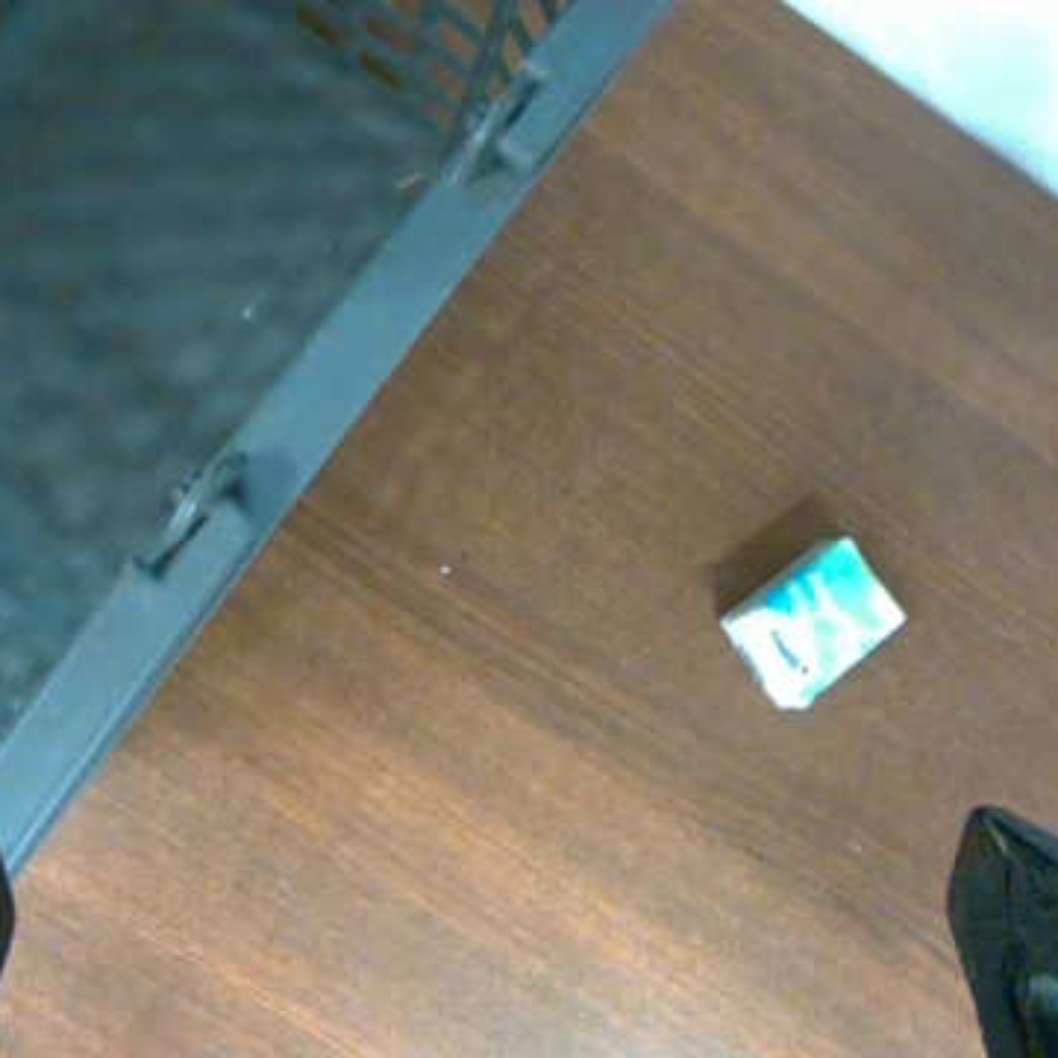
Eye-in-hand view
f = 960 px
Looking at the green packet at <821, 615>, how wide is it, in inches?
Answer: 2.1 inches.
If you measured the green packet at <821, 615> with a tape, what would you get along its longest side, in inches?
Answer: 3.0 inches.
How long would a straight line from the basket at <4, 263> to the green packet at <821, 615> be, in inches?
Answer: 16.2 inches.
